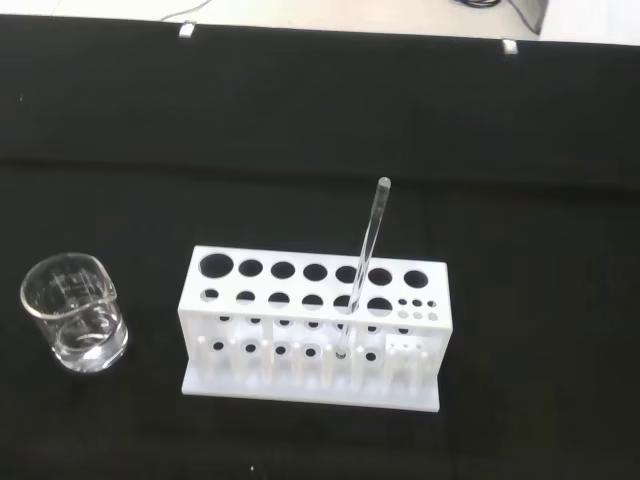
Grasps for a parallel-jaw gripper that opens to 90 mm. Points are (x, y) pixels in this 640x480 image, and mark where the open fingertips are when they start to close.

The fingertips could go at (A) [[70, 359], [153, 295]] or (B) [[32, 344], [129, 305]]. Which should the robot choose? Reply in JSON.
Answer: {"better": "B", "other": "slips"}

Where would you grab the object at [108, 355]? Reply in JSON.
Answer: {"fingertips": [[19, 326], [123, 282]]}

